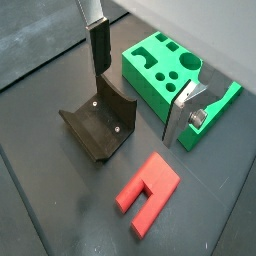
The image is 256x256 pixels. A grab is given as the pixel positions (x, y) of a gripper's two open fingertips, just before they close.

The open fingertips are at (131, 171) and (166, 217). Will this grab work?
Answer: Yes

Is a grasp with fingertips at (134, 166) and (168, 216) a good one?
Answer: Yes

